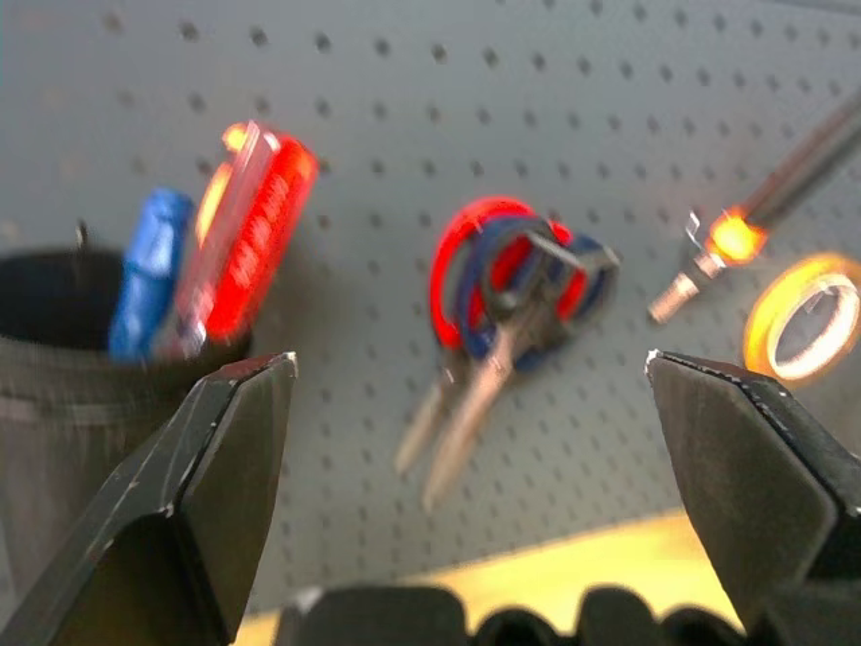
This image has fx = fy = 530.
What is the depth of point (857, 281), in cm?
33.8
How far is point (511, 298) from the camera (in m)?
0.27
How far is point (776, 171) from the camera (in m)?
0.28
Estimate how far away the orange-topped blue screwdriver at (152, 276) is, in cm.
18.9
